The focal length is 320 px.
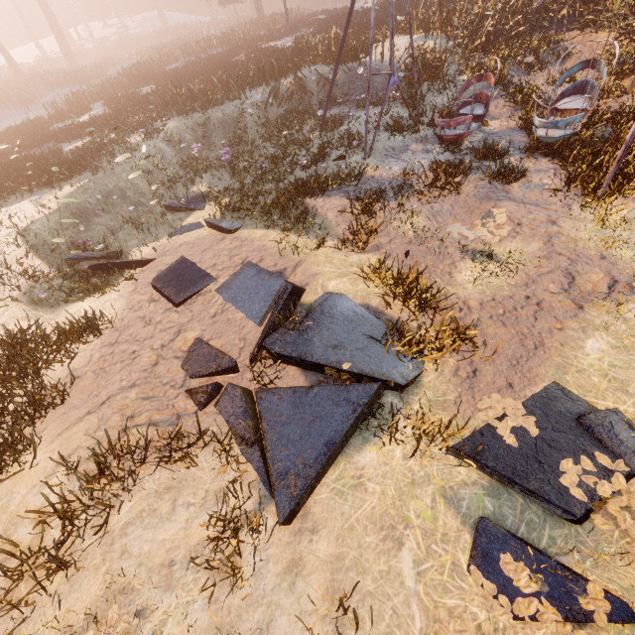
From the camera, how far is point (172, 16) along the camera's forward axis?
7369cm

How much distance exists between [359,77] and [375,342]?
565 inches

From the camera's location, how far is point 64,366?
6160 mm

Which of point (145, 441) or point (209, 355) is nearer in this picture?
point (145, 441)

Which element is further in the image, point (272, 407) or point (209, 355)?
point (209, 355)

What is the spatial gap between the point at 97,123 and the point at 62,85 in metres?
30.0

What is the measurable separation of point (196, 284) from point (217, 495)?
15.0 feet

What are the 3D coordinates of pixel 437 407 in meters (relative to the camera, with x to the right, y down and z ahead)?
(1.60, 1.20, 4.24)

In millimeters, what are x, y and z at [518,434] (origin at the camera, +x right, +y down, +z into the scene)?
(2406, 1396, 3803)

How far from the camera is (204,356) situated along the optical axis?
5.48 meters

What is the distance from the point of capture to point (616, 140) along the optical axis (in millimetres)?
7543

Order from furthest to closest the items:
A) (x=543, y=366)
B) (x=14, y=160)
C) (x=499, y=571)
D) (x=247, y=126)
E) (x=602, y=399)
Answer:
(x=14, y=160) → (x=247, y=126) → (x=543, y=366) → (x=602, y=399) → (x=499, y=571)

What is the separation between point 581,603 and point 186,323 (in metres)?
6.52

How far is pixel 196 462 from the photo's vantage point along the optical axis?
4301 mm

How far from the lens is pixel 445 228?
711 centimetres

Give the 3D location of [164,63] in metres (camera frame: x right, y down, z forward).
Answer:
(-14.49, -23.97, 30.02)

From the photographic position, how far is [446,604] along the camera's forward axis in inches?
117

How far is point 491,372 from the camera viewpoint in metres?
4.42

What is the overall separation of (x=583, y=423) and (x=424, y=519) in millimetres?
2173

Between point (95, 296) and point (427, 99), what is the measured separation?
13344mm

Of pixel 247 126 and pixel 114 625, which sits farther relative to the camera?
pixel 247 126

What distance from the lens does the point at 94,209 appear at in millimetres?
9977

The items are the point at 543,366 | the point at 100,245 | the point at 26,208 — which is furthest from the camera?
the point at 26,208
